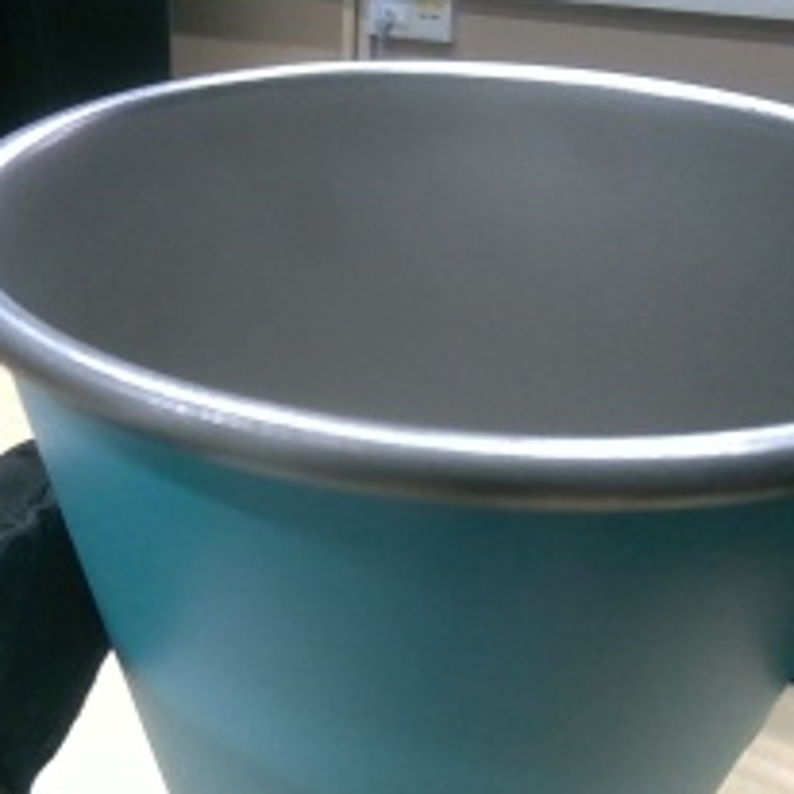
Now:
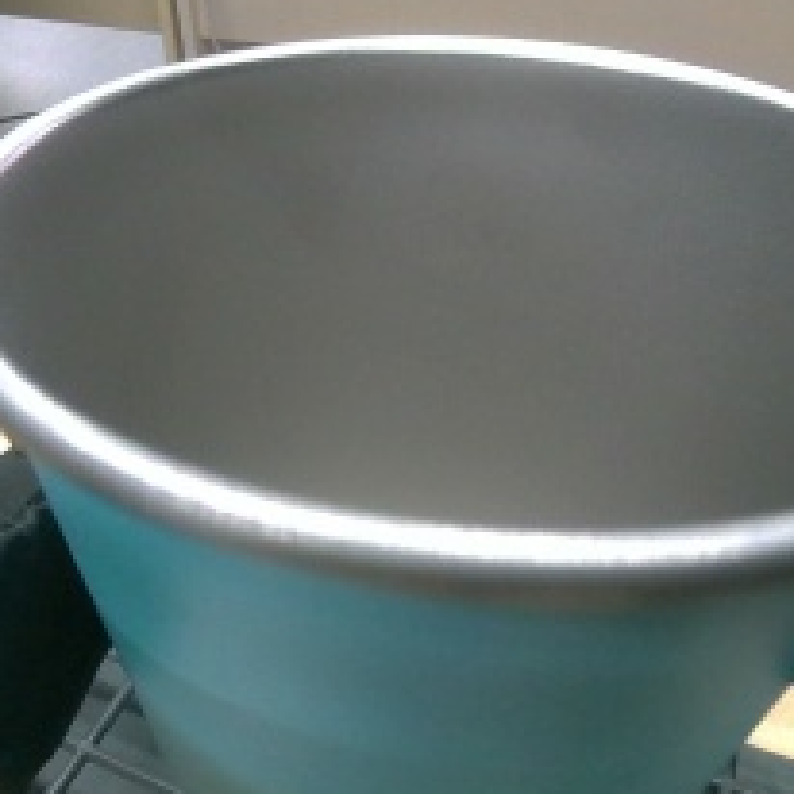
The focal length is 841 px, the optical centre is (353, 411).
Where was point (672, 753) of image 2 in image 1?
on the gripper
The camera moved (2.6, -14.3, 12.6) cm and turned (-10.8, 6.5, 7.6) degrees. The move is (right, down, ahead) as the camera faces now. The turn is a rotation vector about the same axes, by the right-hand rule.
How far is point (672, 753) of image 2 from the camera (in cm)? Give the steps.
In image 1: it moves with the camera, so can't triangulate
Depth by eye ~ 5.8 cm
